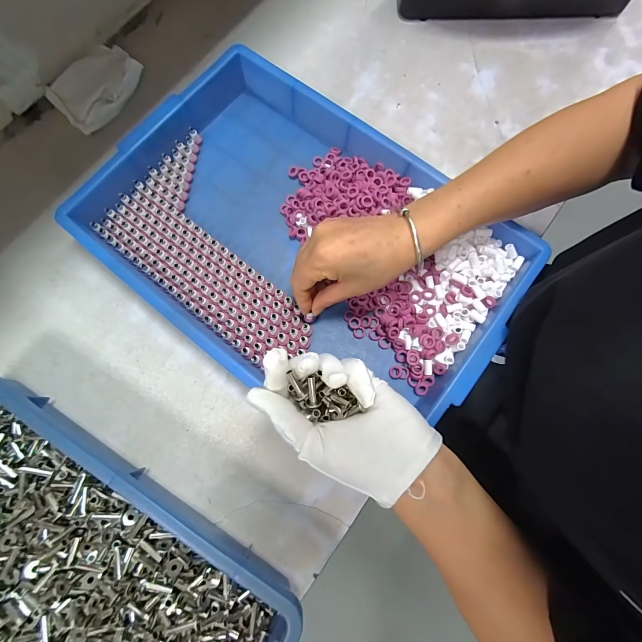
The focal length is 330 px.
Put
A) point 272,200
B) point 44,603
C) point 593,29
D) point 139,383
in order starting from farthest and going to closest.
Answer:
point 593,29
point 272,200
point 139,383
point 44,603

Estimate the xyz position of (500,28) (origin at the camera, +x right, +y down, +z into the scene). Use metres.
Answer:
(0.245, -0.399, 0.450)

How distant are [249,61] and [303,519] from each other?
0.498 meters

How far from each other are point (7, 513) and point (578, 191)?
561 millimetres

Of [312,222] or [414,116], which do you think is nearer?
[312,222]

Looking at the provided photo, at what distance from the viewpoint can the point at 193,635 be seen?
24.8cm

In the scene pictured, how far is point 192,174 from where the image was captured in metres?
0.392

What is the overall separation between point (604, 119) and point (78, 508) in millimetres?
525

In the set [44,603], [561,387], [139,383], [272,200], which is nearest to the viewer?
[561,387]

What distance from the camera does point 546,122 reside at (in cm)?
28.3

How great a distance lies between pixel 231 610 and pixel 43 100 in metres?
0.595

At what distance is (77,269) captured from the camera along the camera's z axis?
1.208ft

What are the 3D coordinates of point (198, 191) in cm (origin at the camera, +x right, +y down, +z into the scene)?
(-14.5, -15.4, 39.1)

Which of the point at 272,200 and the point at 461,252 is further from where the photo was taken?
the point at 272,200

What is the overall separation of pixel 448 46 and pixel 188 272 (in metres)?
0.451

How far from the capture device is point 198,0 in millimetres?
484

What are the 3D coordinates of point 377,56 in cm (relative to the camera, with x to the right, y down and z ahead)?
(7.5, -34.9, 43.5)

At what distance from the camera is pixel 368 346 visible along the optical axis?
13.60 inches

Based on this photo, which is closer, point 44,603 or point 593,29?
point 44,603

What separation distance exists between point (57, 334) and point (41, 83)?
308mm

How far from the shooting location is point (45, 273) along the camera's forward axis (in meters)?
0.369

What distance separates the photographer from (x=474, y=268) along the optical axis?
0.334 meters

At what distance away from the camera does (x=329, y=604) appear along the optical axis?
131.2 centimetres
